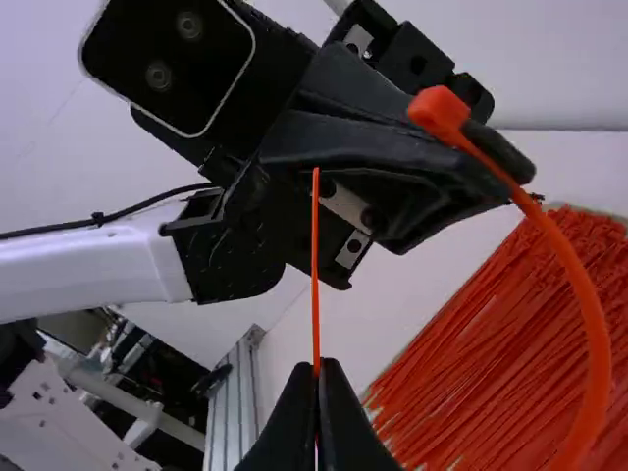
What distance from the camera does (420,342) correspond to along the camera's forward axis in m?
0.49

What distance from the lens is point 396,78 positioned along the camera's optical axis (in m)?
0.15

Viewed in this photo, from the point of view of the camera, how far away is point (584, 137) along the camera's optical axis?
20.13 inches

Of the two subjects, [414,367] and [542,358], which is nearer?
[542,358]

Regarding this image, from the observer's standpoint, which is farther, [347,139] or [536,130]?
[536,130]

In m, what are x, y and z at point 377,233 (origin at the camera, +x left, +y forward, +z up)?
(-0.023, 0.142, 0.003)

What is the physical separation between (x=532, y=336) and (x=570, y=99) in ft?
1.16

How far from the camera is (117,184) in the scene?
2.486ft

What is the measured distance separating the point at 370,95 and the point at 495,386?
0.37 m

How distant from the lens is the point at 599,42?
425mm

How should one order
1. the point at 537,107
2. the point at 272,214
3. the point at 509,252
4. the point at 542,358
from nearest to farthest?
1. the point at 272,214
2. the point at 542,358
3. the point at 509,252
4. the point at 537,107

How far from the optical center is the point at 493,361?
15.60 inches

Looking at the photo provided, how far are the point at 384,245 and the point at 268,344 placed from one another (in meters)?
0.76

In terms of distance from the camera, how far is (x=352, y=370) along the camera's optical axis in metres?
0.58

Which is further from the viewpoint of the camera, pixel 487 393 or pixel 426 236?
pixel 487 393

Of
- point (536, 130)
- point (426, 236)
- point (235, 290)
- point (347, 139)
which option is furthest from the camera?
point (536, 130)

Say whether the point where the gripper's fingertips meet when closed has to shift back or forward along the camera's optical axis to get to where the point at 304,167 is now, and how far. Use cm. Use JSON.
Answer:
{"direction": "forward", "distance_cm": 2.3}

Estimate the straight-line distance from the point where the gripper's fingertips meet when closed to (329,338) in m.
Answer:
0.60

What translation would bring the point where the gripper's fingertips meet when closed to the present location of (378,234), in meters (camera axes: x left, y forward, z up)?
(-0.022, 0.047, 0.037)

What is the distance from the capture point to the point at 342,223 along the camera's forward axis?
16.2 cm

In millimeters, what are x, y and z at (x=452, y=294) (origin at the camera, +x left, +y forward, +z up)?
(-183, 512, -73)

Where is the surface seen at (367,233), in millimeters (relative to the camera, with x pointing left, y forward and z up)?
(-19, 143, 3)

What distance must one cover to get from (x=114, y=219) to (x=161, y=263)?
6.7 centimetres

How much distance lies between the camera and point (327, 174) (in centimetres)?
11.9

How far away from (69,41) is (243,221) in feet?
2.49

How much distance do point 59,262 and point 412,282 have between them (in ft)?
1.57

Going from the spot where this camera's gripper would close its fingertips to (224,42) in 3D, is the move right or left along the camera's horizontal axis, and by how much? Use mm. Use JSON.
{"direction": "left", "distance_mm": 30}
